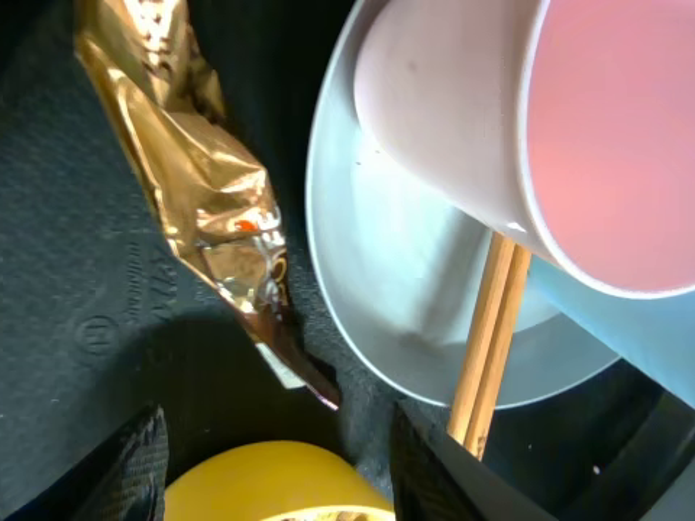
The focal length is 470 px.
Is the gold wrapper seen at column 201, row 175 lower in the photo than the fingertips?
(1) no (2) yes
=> (1) no
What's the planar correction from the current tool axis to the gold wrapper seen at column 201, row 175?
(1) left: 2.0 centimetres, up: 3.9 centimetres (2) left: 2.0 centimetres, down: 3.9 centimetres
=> (1) left: 2.0 centimetres, up: 3.9 centimetres
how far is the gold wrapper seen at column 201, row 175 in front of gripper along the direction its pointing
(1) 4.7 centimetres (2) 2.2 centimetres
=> (1) 4.7 centimetres
